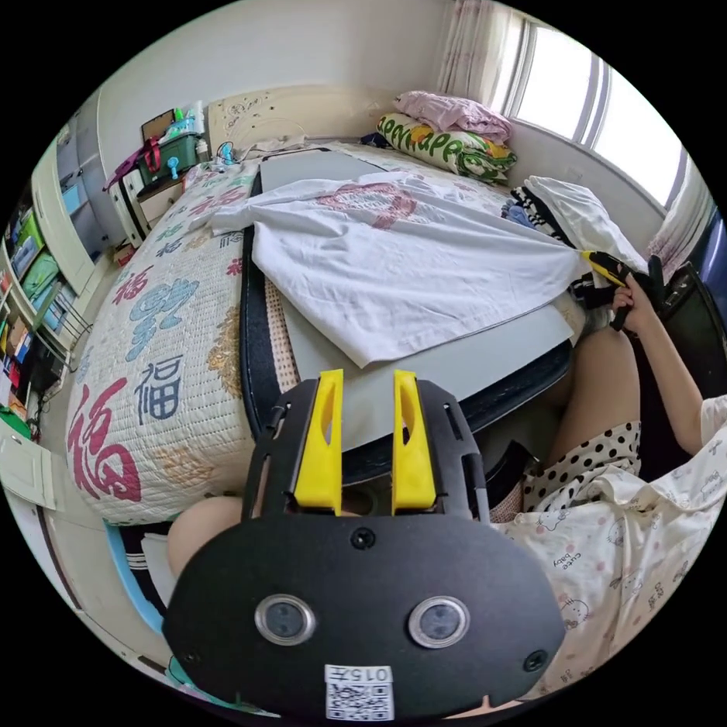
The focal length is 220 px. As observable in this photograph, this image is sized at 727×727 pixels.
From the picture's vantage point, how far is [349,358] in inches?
11.56

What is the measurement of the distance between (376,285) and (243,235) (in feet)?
1.334

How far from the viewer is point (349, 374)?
28.2 centimetres

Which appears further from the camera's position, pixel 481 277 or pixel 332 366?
pixel 481 277

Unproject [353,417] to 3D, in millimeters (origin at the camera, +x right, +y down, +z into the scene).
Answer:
(-12, 64, 256)

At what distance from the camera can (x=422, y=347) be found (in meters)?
0.309

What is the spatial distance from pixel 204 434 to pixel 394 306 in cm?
33.9

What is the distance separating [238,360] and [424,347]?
27.1 cm

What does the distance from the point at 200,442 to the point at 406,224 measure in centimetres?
61.5

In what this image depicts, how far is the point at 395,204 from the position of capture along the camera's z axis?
0.550m

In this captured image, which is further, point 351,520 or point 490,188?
point 490,188

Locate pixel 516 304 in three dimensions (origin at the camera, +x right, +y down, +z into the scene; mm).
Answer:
(320, -126, 380)

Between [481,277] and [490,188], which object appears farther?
[490,188]

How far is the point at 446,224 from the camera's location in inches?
20.28

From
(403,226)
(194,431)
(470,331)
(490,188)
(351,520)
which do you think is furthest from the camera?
(490,188)

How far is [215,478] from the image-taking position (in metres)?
0.271

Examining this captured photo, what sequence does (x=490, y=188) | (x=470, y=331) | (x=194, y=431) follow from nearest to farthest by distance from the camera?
(x=194, y=431)
(x=470, y=331)
(x=490, y=188)

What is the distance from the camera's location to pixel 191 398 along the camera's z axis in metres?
0.249

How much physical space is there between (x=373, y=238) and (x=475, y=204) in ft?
2.355

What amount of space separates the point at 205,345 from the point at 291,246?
26.2 cm

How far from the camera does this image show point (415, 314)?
1.110ft

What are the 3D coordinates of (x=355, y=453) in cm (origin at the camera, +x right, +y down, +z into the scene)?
(-1.0, 10.6, 24.6)

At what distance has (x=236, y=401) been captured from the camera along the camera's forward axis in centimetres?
25.8
